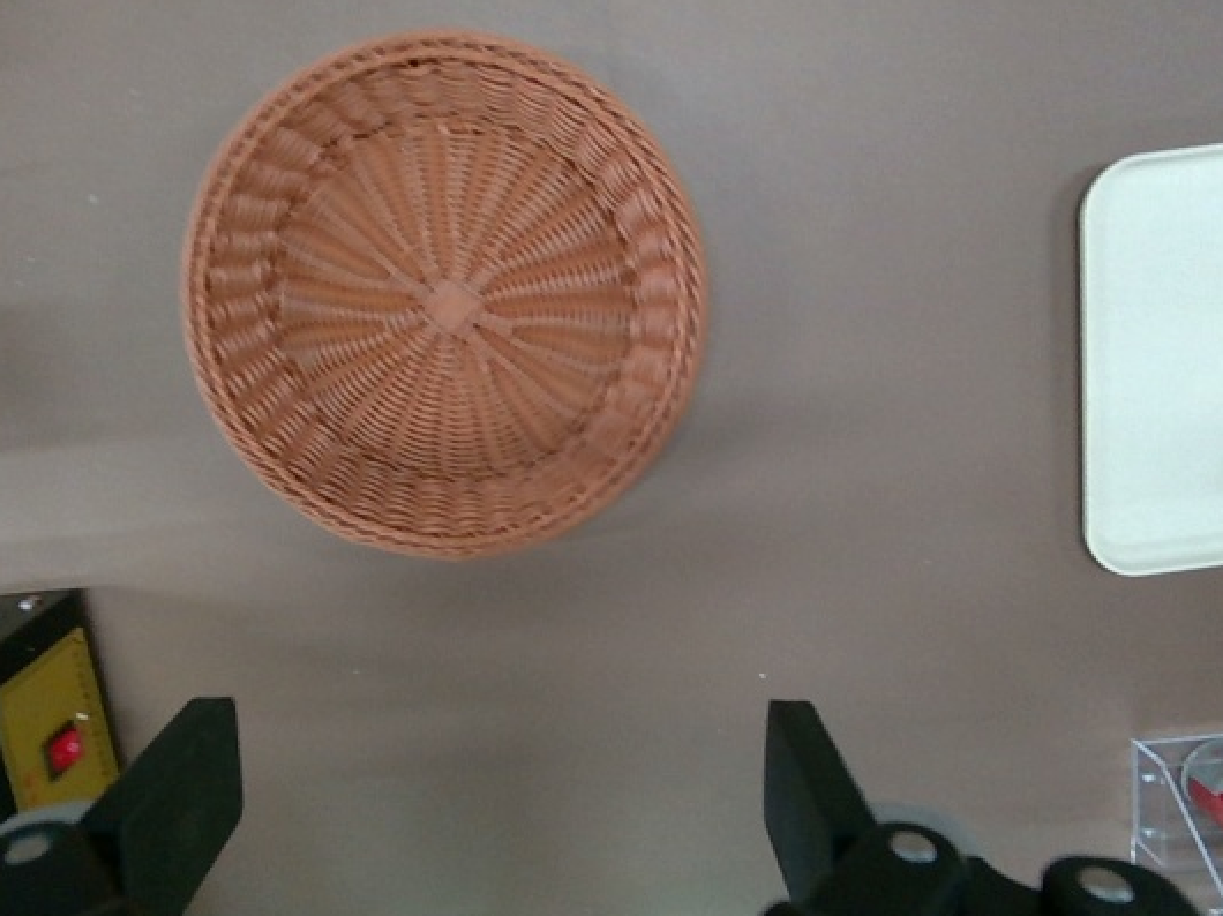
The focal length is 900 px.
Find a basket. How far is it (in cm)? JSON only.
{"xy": [444, 289], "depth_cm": 53.9}
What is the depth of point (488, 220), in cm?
53.0
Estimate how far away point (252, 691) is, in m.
0.612
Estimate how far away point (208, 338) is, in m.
0.504
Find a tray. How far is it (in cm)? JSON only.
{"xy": [1198, 368], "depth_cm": 55.5}
